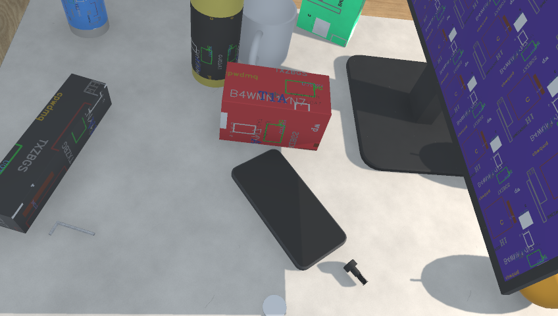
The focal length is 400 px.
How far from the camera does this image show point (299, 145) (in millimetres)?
538

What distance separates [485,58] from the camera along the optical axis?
0.427 metres

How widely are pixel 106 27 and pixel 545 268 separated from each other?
619 millimetres

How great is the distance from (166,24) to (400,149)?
407 mm

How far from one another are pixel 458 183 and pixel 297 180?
0.229 metres

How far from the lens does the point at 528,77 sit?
1.198 feet

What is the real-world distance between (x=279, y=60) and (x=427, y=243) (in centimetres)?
33.4

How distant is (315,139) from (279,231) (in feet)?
0.437

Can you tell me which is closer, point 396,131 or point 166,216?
point 166,216

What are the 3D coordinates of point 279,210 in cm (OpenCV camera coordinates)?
(0.1, 6.3, 48.0)

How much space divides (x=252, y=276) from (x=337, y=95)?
1.005 ft

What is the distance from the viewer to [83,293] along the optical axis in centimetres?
40.2

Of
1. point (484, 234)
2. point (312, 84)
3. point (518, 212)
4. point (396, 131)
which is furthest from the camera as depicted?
point (396, 131)

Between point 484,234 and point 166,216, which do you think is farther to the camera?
point 166,216

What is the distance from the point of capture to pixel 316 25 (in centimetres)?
67.0

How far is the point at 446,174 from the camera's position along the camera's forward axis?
55.5 cm

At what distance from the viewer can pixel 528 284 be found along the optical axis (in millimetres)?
355

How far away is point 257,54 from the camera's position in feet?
1.953

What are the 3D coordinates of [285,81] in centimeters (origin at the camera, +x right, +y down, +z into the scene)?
(0.9, -9.5, 50.3)

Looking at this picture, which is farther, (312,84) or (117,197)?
(312,84)

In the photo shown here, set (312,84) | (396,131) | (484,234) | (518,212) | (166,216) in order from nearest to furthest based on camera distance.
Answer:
(518,212), (484,234), (166,216), (312,84), (396,131)

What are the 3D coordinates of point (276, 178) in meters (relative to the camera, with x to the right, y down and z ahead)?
(-0.004, 0.025, 0.504)

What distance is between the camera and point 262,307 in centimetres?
42.1
